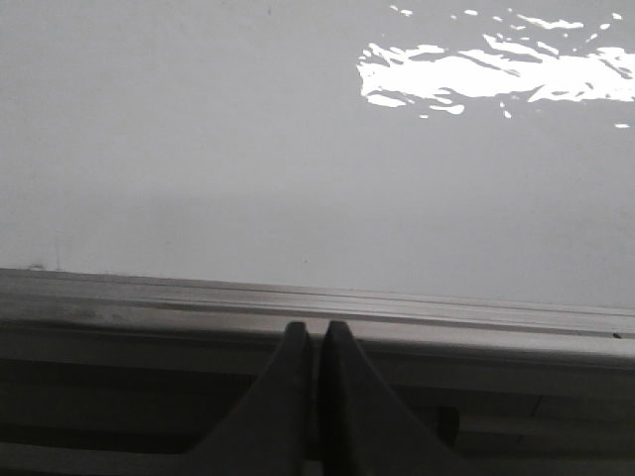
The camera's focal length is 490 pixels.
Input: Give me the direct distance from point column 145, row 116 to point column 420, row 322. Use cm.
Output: ~13.1 cm
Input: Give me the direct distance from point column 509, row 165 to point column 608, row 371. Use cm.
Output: ~8.0 cm
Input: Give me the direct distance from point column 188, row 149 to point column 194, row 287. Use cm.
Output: ~5.3 cm
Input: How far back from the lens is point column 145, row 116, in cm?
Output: ~19.1 cm
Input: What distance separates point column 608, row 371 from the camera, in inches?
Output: ~6.8 in
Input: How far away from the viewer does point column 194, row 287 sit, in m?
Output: ~0.181 m
